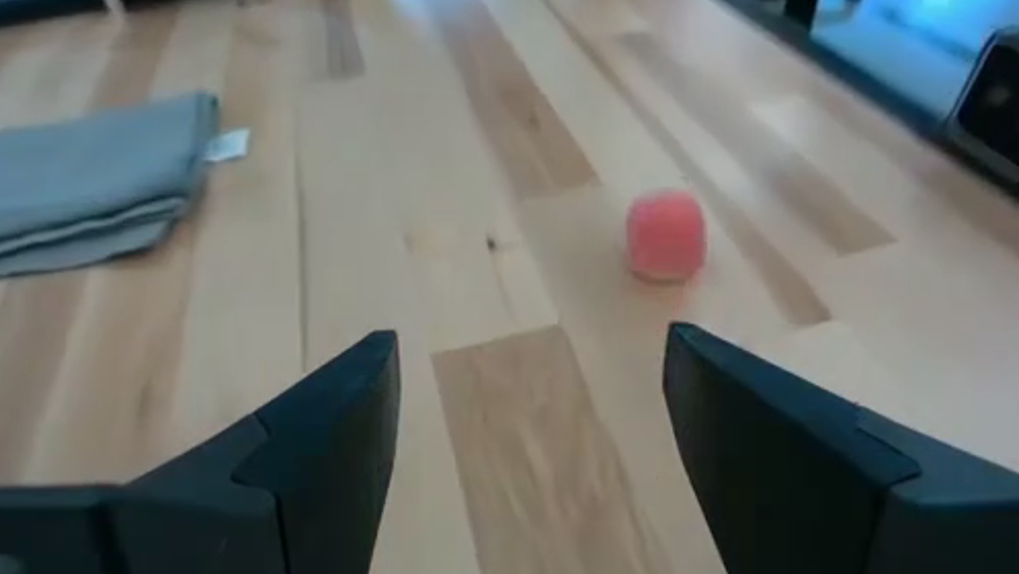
Q: Would you mind estimating how wide the orange ball is? Reply in plain English.
A: A grasp on the orange ball requires a jaw opening of about 0.026 metres.
Q: I want to know how far the grey cloth at column 37, row 199 is from the orange ball at column 667, row 220. Reply in plain English.
A: The straight-line distance between the grey cloth at column 37, row 199 and the orange ball at column 667, row 220 is 0.277 metres.
Q: So how far away from us is the orange ball in this picture? Reply in plain English.
A: The distance from the camera to the orange ball is 0.230 metres.
Q: What distance separates the grey cloth at column 37, row 199 from the camera? Reply in plain English.
A: The grey cloth at column 37, row 199 has a depth from the camera of 0.304 metres.
